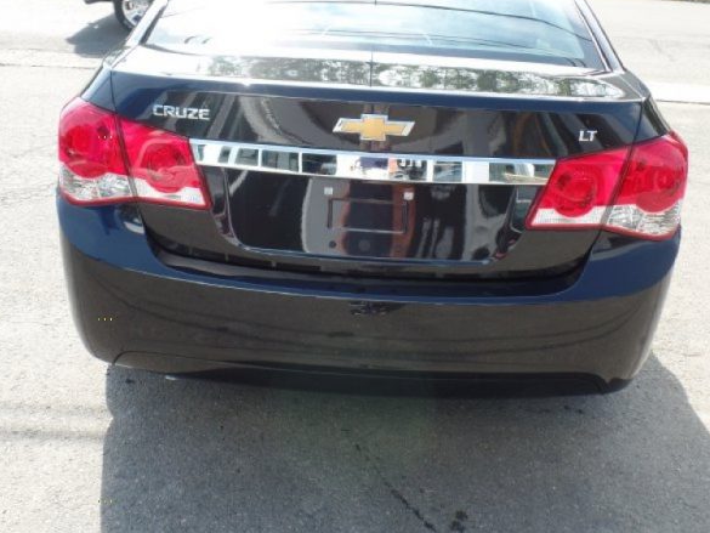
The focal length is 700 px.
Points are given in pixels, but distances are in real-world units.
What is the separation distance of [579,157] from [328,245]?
2.39 feet

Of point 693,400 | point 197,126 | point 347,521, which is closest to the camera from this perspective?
point 197,126

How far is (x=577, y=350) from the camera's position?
2064 mm

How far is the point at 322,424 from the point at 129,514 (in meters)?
0.75

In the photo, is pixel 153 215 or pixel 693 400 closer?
pixel 153 215

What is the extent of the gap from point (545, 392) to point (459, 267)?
0.51m

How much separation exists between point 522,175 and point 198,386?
154 centimetres

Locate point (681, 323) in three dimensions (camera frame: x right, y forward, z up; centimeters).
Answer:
(159, 344, -28)

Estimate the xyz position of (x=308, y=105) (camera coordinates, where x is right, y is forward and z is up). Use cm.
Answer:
(-12, 183, 43)

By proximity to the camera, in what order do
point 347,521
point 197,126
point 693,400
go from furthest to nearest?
point 693,400 > point 347,521 > point 197,126

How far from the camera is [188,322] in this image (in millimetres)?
2022

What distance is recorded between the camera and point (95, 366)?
2.85 m

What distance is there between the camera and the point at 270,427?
2.57 meters

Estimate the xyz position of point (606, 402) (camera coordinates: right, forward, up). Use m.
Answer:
(1.01, 2.84, -0.55)

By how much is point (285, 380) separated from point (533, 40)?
1.44 m

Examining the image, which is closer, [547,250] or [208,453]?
[547,250]

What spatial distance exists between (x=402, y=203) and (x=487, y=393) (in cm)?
66

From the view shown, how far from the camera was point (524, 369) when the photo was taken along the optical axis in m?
2.07

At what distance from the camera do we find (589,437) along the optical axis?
265 cm

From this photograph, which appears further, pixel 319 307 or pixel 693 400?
pixel 693 400

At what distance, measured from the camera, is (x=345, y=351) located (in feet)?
6.58

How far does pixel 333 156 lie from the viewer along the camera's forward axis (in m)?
1.85

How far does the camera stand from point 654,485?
2.44m
